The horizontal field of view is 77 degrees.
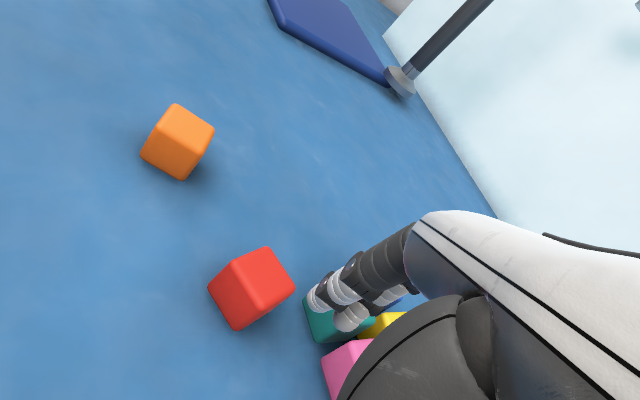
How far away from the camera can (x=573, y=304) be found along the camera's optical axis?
63 millimetres

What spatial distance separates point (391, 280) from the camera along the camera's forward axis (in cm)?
15.3

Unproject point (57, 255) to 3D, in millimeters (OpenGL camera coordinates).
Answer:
(-152, -32, -235)

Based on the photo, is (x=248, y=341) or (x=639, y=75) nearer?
(x=248, y=341)

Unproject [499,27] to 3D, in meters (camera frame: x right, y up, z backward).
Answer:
(0.391, 0.376, -0.883)

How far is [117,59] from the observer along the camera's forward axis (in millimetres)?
370

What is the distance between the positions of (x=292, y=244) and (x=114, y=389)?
7.42 inches

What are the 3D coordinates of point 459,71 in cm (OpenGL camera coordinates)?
(32.3, 29.8, -93.9)

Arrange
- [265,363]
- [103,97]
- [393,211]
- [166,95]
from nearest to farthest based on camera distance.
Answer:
1. [265,363]
2. [103,97]
3. [166,95]
4. [393,211]

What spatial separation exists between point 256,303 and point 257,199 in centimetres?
13.8

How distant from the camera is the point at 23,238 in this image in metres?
0.229

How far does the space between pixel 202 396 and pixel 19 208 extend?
0.154 m

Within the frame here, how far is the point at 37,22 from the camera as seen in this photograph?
0.334 m

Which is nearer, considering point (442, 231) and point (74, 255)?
point (442, 231)

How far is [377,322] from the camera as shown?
0.335 metres

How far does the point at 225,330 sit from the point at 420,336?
221 millimetres

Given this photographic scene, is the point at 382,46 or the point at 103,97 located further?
the point at 382,46

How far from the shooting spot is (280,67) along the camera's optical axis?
0.584 m

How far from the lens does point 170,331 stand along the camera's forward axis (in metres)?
0.251

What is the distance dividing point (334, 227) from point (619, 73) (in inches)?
24.66

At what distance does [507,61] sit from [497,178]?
252 millimetres

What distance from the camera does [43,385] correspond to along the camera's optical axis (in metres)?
0.195

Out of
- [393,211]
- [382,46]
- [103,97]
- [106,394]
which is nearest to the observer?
[106,394]
